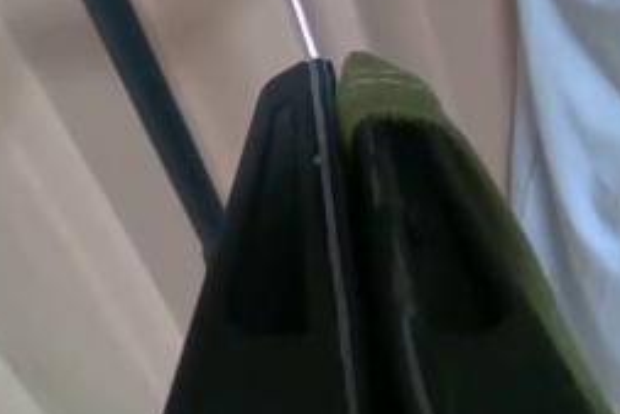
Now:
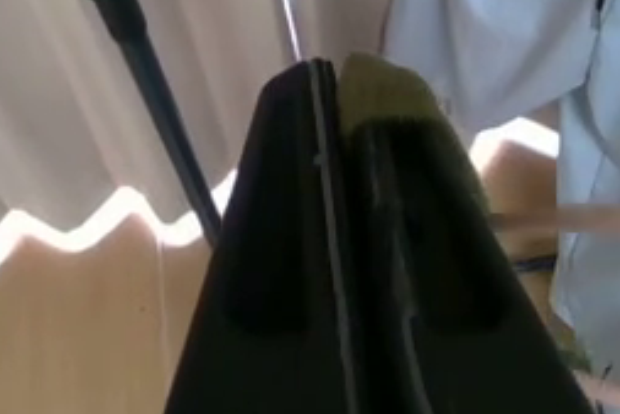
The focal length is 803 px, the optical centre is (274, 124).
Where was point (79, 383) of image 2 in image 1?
out of view
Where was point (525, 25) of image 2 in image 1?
out of view
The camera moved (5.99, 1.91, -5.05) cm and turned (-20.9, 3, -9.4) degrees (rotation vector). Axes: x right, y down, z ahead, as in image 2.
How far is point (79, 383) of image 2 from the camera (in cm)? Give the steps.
Same point in image 1: out of view, so can't triangulate
Depth by eye ≈ 117.1 cm
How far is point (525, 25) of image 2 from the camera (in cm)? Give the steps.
Same point in image 1: out of view, so can't triangulate
Depth by eye ≈ 69.7 cm
